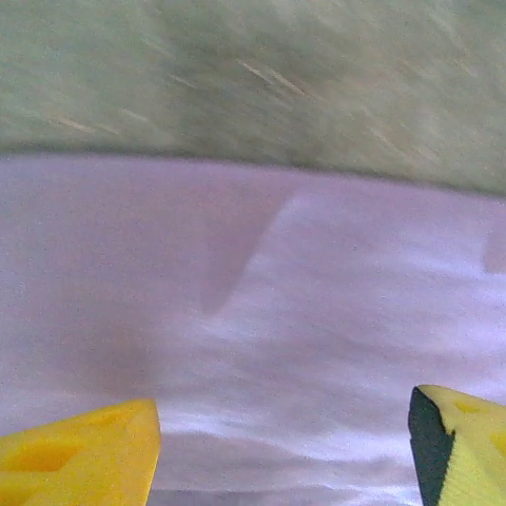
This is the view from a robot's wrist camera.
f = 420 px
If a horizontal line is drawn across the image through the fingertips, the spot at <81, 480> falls below it.
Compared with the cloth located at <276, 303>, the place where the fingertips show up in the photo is lower.
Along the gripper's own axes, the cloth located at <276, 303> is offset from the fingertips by 0.2 cm to the left, 1.6 cm up and 1.9 cm forward.
